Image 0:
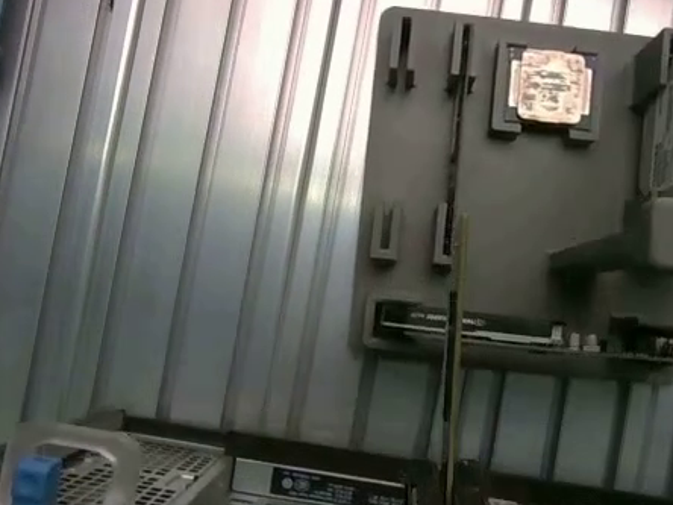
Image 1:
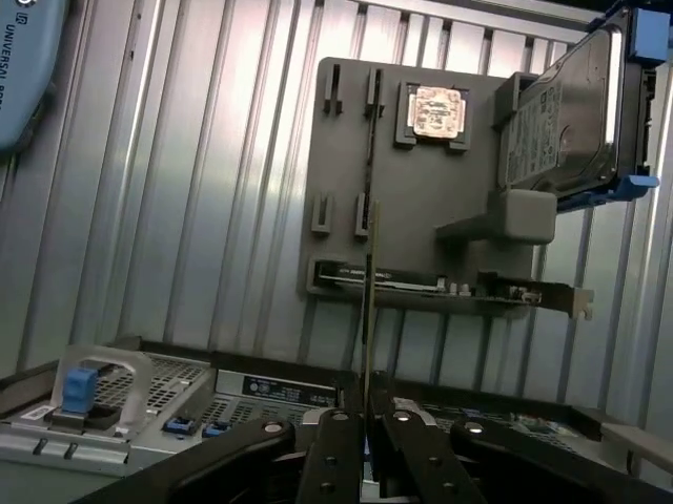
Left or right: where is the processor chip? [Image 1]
right
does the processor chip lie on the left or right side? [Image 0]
right
